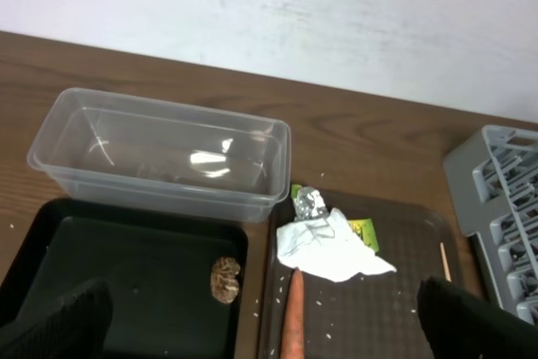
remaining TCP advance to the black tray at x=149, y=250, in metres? Approx. 0.283 metres.
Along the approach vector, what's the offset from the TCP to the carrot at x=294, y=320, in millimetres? Approx. 216 millimetres.
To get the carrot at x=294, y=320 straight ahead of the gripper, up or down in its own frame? Down.
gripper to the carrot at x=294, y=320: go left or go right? Right.
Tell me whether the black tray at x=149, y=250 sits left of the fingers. Yes.
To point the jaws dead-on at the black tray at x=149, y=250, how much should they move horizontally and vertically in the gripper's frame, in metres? Left: 0.159 metres, down: 0.209 metres.
